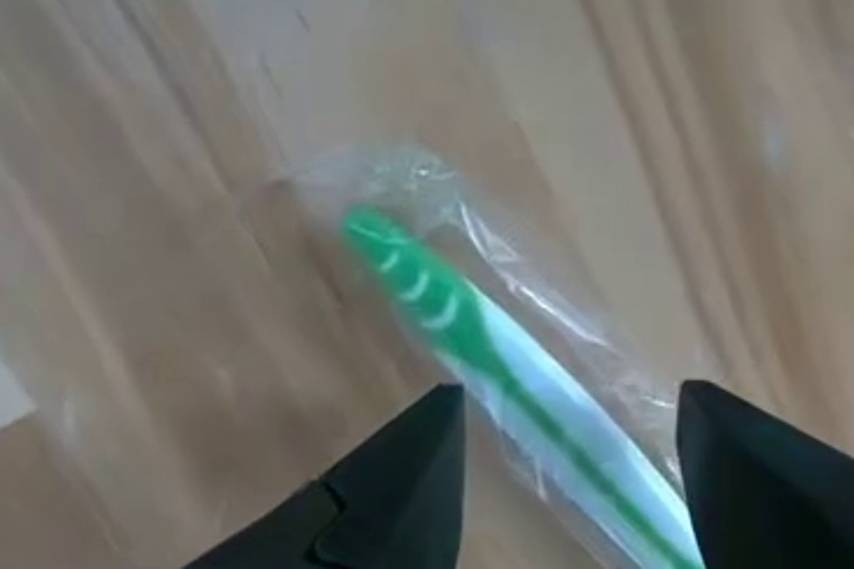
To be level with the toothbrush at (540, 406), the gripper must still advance 6 millimeters.
